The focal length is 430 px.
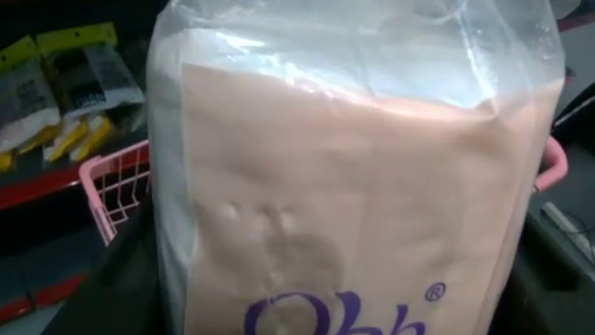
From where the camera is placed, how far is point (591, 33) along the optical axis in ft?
8.412

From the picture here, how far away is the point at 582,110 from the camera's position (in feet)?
6.010

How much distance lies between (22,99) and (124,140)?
0.195 meters

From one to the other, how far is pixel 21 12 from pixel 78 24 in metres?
0.109

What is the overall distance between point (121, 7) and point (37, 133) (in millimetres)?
336

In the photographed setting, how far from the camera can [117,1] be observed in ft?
2.998

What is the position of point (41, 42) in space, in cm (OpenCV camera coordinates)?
(-52.4, -25.5, 86.2)

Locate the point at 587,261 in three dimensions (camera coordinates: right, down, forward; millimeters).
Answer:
(1063, 344, 1581)

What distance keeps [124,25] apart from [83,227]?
55.0 cm

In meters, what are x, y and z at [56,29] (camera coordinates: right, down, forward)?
(-0.504, -0.289, 0.884)

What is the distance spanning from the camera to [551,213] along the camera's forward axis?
1664mm

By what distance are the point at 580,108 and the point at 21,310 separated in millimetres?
2132

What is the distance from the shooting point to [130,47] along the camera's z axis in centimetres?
96.8

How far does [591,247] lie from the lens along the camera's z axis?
5.288ft

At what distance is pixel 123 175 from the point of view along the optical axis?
67.5 cm

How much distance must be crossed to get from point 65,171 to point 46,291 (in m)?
0.415

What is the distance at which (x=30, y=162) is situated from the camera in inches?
32.05

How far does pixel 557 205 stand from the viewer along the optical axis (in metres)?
1.747
